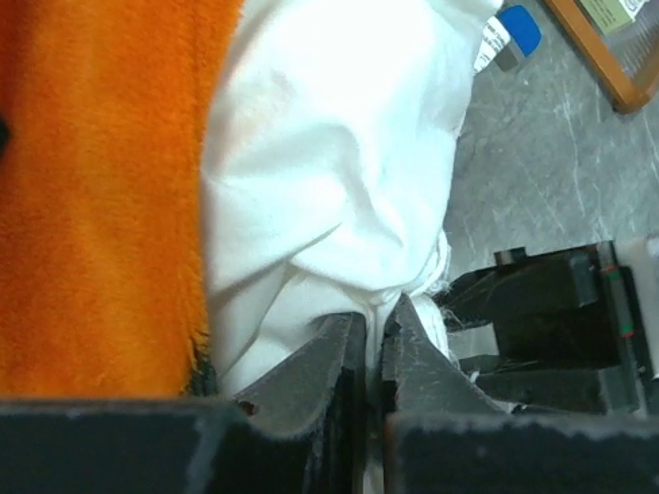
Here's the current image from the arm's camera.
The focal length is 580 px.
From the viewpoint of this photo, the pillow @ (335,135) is 13 cm away.
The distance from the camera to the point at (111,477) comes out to 3 cm.
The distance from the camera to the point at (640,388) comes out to 23 cm.
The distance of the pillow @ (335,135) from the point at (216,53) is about 3 cm.
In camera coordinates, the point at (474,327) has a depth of 27 cm.
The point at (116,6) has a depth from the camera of 13 cm.
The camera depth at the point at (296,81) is 13 cm.
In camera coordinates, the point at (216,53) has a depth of 13 cm.
